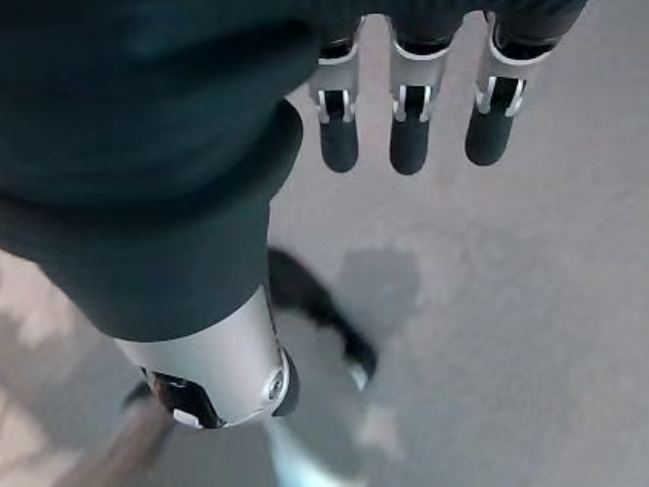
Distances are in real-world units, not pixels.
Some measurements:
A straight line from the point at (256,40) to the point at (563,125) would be 56.9 cm long.
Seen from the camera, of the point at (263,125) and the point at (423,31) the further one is the point at (423,31).
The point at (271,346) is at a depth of 13.0 cm.
